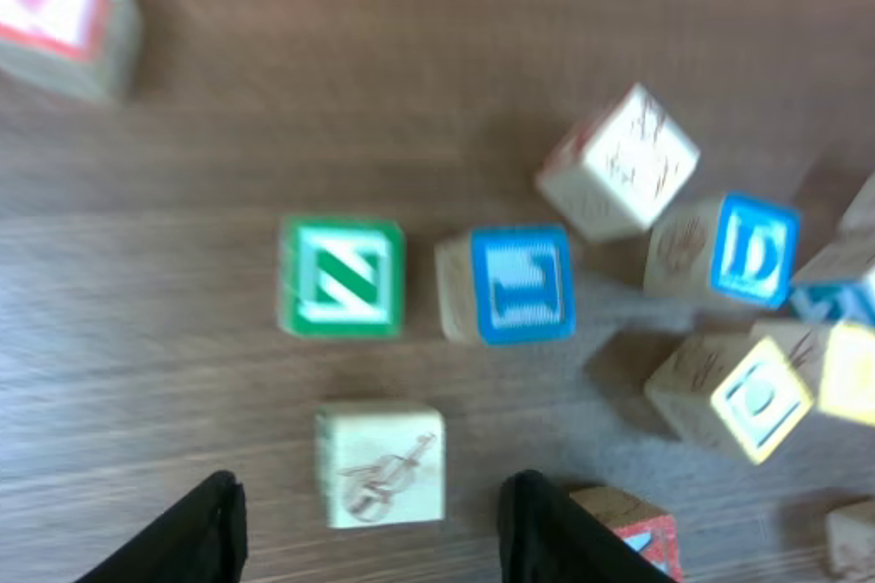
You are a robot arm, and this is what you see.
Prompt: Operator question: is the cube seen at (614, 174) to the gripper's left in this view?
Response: Nope

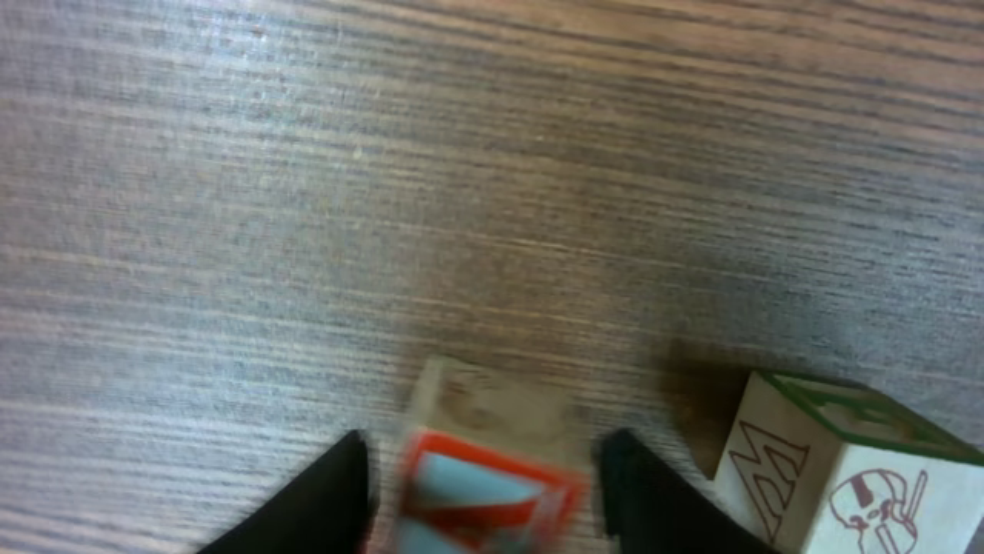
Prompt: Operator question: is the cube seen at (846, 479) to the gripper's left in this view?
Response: Nope

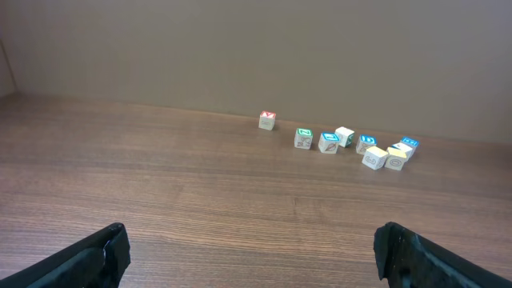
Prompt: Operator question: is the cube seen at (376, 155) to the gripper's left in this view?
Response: Nope

